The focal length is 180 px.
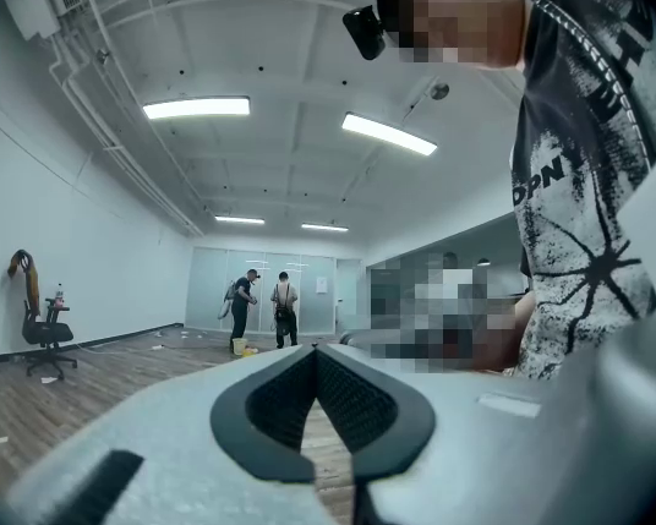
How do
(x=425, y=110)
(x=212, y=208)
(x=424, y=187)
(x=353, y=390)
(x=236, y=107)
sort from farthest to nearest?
(x=212, y=208), (x=424, y=187), (x=425, y=110), (x=236, y=107), (x=353, y=390)

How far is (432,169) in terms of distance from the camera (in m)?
2.779

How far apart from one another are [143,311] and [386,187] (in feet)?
19.070

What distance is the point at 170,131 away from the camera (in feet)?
6.669

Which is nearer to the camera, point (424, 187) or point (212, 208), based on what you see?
point (424, 187)

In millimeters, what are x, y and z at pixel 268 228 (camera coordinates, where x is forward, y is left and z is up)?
(5401, 1806, 1055)

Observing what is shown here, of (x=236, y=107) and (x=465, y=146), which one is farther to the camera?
(x=465, y=146)

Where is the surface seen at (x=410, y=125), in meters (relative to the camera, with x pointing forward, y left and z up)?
(2.013, -1.123, 1.782)

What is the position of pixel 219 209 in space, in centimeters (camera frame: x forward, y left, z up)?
(464.4, 308.2, 151.9)

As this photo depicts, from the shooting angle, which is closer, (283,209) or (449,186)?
(449,186)

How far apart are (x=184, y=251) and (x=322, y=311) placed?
14.276ft

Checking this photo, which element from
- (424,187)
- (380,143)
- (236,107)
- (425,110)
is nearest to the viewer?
(236,107)

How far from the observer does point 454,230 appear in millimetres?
2794

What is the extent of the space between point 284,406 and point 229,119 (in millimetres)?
3287

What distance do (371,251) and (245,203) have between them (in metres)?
3.788

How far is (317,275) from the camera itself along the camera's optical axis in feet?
17.594

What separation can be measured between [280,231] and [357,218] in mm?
2317

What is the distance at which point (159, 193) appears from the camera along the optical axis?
2.754 meters

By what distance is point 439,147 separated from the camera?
2.262 meters

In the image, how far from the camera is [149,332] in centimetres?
297.3

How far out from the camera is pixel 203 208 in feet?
14.286

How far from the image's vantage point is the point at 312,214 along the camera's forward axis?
15.904ft

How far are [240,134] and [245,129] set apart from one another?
142 millimetres
